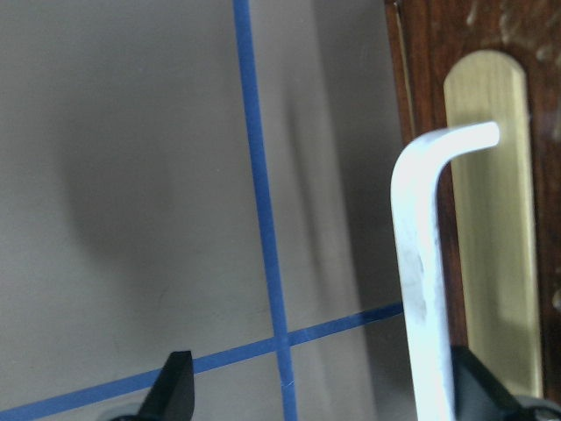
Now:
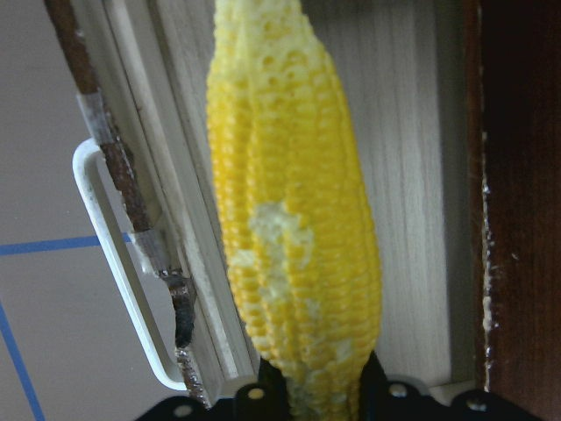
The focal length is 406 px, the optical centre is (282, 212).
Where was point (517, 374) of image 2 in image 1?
out of view
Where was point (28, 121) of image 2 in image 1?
out of view
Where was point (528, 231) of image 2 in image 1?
out of view
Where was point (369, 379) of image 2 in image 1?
moved
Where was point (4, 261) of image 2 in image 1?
out of view
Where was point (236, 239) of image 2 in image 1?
out of view
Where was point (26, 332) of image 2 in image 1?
out of view
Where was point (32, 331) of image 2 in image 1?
out of view
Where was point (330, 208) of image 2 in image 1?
out of view
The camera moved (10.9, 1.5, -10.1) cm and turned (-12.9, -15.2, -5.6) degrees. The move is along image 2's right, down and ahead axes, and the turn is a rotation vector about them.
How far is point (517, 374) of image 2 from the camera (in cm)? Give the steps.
Same point in image 1: out of view, so can't triangulate
Estimated depth ≈ 19.6 cm
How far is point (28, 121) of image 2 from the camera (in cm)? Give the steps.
Same point in image 1: out of view, so can't triangulate
Estimated depth ≈ 33.8 cm
